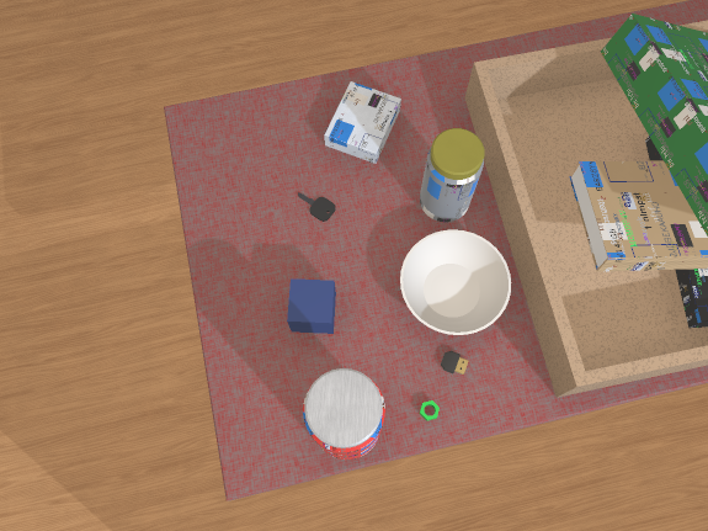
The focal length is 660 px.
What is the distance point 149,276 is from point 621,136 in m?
1.009

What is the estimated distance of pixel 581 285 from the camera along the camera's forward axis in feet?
2.543

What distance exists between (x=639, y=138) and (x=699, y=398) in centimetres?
74.4

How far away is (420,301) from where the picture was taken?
76.4 cm

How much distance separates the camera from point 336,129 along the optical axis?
0.821 meters

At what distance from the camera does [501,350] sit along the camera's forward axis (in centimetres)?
75.3

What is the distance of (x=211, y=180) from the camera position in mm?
830

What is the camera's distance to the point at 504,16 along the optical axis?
166.2 cm

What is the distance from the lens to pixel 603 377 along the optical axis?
2.187ft

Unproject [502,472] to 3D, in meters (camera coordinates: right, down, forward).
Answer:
(0.294, 0.408, 1.295)

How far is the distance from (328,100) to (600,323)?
1.448ft

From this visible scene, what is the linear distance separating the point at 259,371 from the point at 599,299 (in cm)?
40.4

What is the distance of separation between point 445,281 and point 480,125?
0.204 m

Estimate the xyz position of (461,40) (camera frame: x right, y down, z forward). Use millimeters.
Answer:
(267, -563, 1640)

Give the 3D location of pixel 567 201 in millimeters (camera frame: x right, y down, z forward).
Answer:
(263, -79, 812)

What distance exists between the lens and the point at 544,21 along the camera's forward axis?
165.6 centimetres

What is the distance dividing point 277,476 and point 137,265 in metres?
0.868

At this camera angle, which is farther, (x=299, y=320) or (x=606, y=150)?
(x=606, y=150)

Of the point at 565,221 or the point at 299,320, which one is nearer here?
the point at 299,320

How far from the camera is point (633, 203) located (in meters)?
0.717
